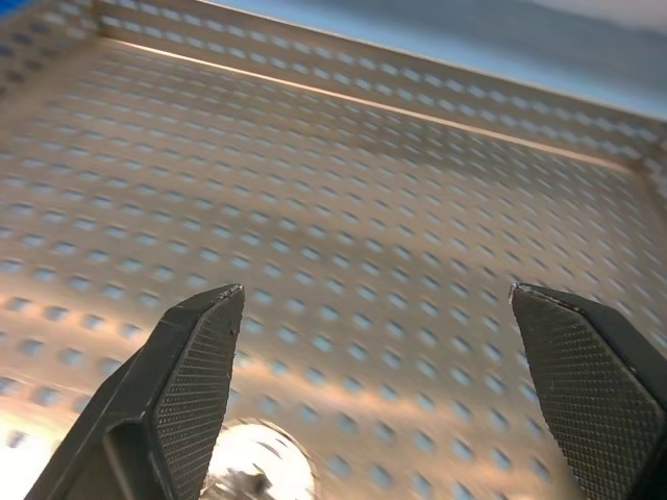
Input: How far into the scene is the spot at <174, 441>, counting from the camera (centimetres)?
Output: 6.5
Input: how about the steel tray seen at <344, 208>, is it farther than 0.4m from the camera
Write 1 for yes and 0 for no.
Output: 0
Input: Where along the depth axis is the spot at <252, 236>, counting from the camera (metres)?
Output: 0.244
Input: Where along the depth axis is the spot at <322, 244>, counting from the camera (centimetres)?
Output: 25.1
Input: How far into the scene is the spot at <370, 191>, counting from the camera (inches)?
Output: 11.3
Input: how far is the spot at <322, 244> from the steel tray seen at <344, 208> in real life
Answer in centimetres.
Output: 3.6
